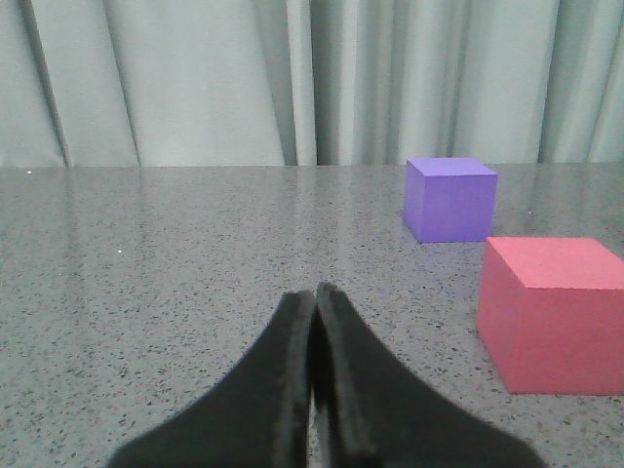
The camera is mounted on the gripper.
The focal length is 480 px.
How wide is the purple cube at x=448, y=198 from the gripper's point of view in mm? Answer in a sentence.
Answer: I'd say 79mm.
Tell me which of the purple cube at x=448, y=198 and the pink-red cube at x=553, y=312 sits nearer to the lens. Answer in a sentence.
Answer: Pretty sure it's the pink-red cube.
